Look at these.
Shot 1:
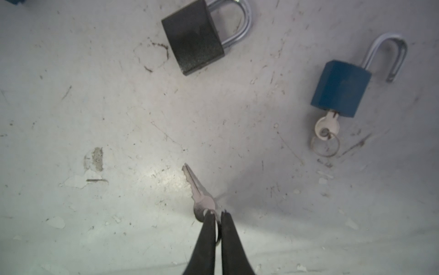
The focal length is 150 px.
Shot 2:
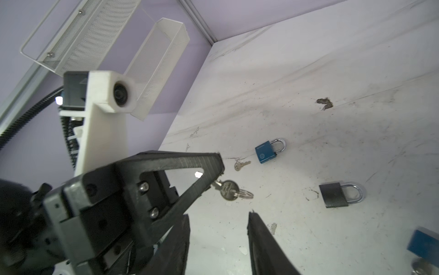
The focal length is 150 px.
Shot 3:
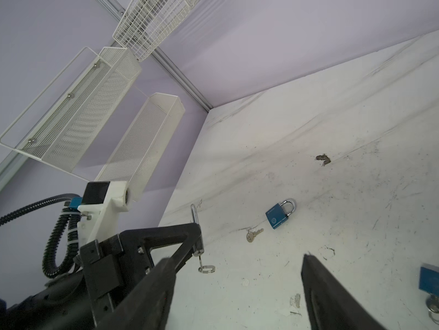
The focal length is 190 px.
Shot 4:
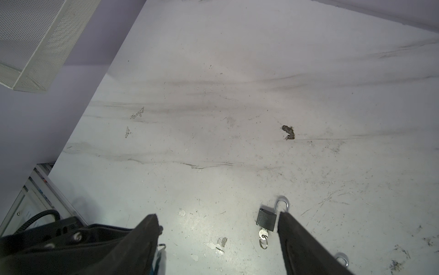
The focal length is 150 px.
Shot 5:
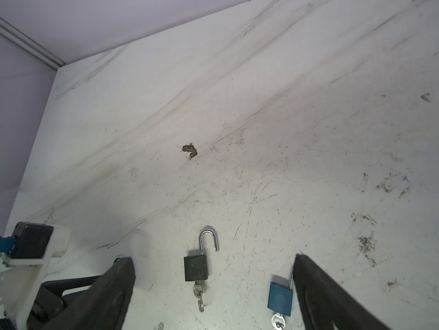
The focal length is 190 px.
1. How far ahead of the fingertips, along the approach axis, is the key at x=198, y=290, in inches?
Roughly 3.4 inches ahead of the tips.
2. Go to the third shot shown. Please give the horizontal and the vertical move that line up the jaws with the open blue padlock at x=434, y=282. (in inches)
9.2 inches right and 5.1 inches down should do it.
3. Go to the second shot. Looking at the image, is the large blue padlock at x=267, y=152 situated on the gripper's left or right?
Right, I think.
